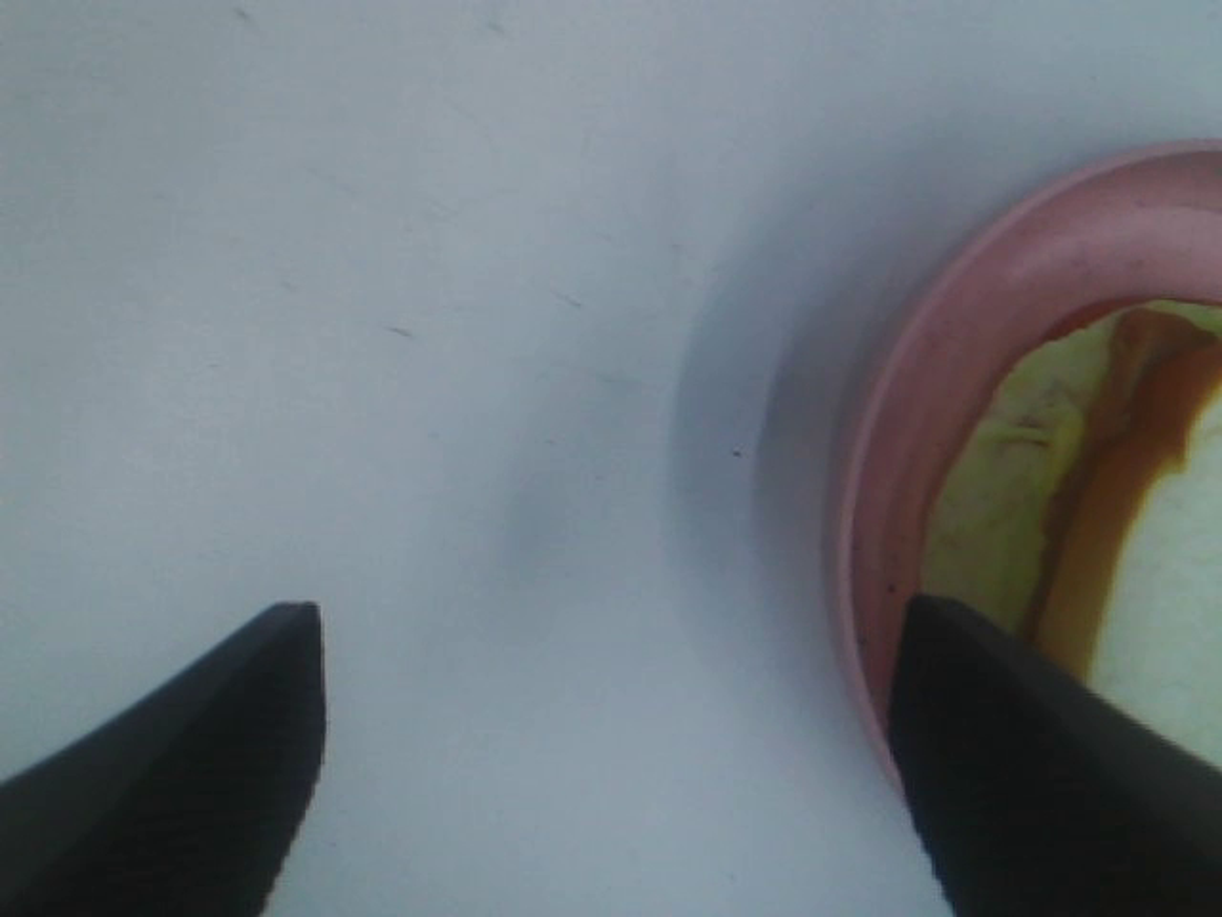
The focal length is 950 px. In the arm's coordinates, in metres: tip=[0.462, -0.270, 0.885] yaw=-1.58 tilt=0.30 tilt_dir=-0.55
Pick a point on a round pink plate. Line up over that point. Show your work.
Round pink plate: at (913, 392)
Spot straight below the gripper: (520, 484)
Gap right in the image: about 0.103 m
Gap up in the image: about 0.025 m
Image right, in the arm's axes = (cos(yaw), sin(yaw)) = (cos(-1.58), sin(-1.58)) = (-0.009, -1.000)
Image up, in the arm's axes = (-sin(yaw), cos(yaw)) = (1.000, -0.009)
Move = gap right * image right + gap up * image up = 0.103 * (-0.009, -1.000) + 0.025 * (1.000, -0.009) = (0.024, -0.103) m
New position = tip + move = (0.462, -0.270) + (0.024, -0.103) = (0.486, -0.373) m
Length of the move = sqrt(0.024^2 + (-0.103)^2) = 0.106 m
Lined up before moving (within 0.02 m)? 0.106 >= 0.02, so no
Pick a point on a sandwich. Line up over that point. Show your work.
Sandwich: at (1167, 572)
Spot straight below the gripper: (520, 484)
Gap right in the image: about 0.146 m
Gap up in the image: about -0.014 m
Image right, in the arm's axes = (cos(yaw), sin(yaw)) = (cos(-1.58), sin(-1.58)) = (-0.009, -1.000)
Image up, in the arm's axes = (-sin(yaw), cos(yaw)) = (1.000, -0.009)
Move = gap right * image right + gap up * image up = 0.146 * (-0.009, -1.000) + (-0.014) * (1.000, -0.009) = (-0.015, -0.146) m
New position = tip + move = (0.462, -0.270) + (-0.015, -0.146) = (0.447, -0.416) m
Length of the move = sqrt((-0.015)^2 + (-0.146)^2) = 0.147 m
Lined up before moving (within 0.02 m)? 0.147 >= 0.02, so no
